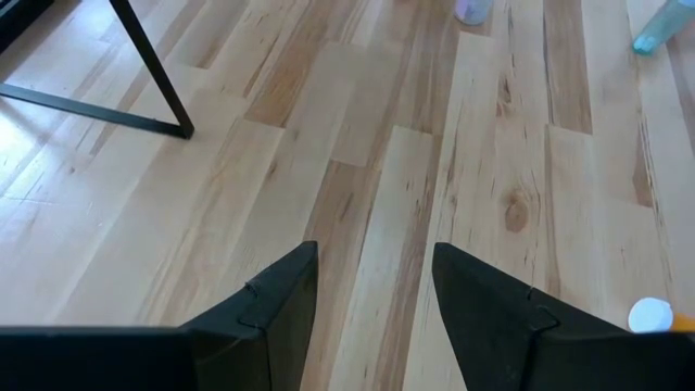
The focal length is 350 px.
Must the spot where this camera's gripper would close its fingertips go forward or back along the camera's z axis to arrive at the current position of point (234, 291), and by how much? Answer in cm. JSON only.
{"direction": "forward", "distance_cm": 12.5}

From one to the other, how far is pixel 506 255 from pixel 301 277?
0.717ft

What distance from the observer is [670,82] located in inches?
13.67

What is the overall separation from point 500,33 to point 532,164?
0.534 ft

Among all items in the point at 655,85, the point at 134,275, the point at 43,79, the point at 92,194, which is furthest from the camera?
the point at 655,85

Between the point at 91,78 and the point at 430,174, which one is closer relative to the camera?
the point at 430,174

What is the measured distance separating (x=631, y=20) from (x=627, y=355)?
49.5cm

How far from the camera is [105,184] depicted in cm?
26.3

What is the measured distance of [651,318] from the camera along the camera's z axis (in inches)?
8.85

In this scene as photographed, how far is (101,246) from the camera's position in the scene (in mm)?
242

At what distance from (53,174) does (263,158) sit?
157mm

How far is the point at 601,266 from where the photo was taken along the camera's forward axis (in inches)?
10.10

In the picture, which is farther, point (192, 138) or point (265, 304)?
point (192, 138)

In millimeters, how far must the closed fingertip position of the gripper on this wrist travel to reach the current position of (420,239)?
155

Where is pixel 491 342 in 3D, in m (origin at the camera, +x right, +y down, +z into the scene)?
(0.030, 0.030, 0.074)

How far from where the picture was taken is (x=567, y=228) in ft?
0.882

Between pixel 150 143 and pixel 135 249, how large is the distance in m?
0.089

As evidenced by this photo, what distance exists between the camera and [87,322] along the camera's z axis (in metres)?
0.221

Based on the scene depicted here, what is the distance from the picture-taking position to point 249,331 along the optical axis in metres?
0.056

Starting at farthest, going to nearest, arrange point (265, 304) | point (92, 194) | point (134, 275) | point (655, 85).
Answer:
1. point (655, 85)
2. point (92, 194)
3. point (134, 275)
4. point (265, 304)

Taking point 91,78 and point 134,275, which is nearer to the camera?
point 134,275

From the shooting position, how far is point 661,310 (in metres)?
0.221

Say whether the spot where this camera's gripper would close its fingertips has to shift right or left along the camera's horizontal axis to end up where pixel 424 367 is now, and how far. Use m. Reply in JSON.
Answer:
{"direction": "right", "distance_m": 0.037}

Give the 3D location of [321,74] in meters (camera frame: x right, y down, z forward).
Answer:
(-0.026, -0.115, 0.326)

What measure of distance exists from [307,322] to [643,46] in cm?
45.5

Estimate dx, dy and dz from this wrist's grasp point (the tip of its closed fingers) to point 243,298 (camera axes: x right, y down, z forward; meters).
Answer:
(-0.031, 0.000, -0.041)

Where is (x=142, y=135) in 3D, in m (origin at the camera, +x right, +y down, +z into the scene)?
(-0.168, -0.052, 0.284)
